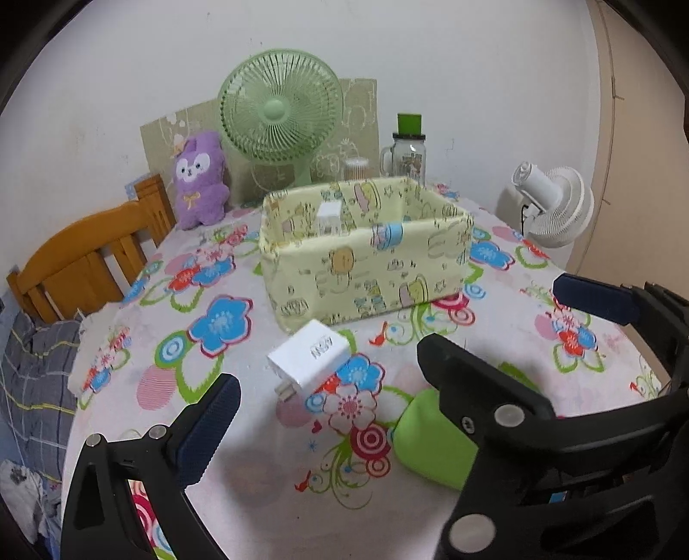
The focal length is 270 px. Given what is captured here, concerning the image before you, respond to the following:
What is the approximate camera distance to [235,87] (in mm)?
296

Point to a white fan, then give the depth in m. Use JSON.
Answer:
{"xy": [551, 207], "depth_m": 0.584}

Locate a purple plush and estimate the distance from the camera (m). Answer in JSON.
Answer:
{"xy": [200, 181], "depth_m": 0.462}

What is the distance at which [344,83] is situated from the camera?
47.3 cm

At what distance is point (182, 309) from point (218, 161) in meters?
0.364

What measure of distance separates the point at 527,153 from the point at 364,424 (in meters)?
0.994

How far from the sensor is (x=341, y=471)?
157 millimetres

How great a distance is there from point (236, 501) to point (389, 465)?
0.375 feet

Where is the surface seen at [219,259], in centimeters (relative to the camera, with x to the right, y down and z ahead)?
(-20.4, -6.6, 38.7)

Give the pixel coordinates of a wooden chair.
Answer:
(86, 263)

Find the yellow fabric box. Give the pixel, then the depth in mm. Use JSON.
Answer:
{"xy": [345, 276], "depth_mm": 219}

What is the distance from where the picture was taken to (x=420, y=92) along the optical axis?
0.511 meters

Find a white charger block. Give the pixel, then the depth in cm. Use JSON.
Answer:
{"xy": [311, 359], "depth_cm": 20.3}

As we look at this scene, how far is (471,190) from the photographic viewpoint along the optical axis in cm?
72.5

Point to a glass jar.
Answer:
(409, 155)

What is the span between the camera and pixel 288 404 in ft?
0.658

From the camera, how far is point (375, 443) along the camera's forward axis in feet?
0.564

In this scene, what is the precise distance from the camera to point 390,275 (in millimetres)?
234

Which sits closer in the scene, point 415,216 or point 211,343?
point 211,343

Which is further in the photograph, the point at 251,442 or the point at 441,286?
the point at 441,286

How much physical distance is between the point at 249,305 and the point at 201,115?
1.688 feet

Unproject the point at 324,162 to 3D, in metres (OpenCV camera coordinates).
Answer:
(-0.057, -0.346, 0.598)

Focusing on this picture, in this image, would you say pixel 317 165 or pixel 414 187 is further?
pixel 317 165
